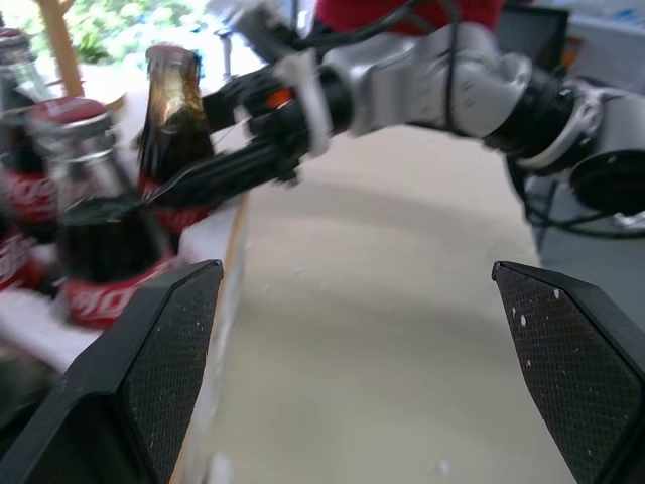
Operator: Tell me the distance from the viewpoint to the spot at (139, 375). Report lengths in centimetres. Round it. Tell me briefly.
Robot: That's 6 centimetres.
Operator: From where this photo was taken, how far away is the spot at (596, 166), in centimetres? Round it. Tell me briefly.
Robot: Maybe 27 centimetres.
Operator: what depth is the spot at (562, 114) at
Report lengths in centimetres. Round it. Tell me briefly.
Robot: Around 26 centimetres.
Operator: Not the pixel distance, the real one: how far is the spot at (591, 368) from the spot at (596, 166), in centimetres? Round it. Tell me briefly.
Robot: Approximately 25 centimetres.
Operator: Determine whether the spot at (187, 269) is positioned at a distance of less than 4 centimetres from the camera. Write 1 for yes and 0 for no.
Robot: 0
Operator: Camera-wise, the spot at (414, 58) or the spot at (591, 368), which is closer? Tell me briefly.
Robot: I'd say the spot at (591, 368).
Operator: Depth of the spot at (216, 245) from the viewer, in centimetres? Round it. Tell me briefly.
Robot: 22 centimetres from the camera.
Operator: How far is the spot at (414, 58) away from the spot at (562, 114), in centimetres? Round it. Tell me briefly.
Robot: They're about 11 centimetres apart.
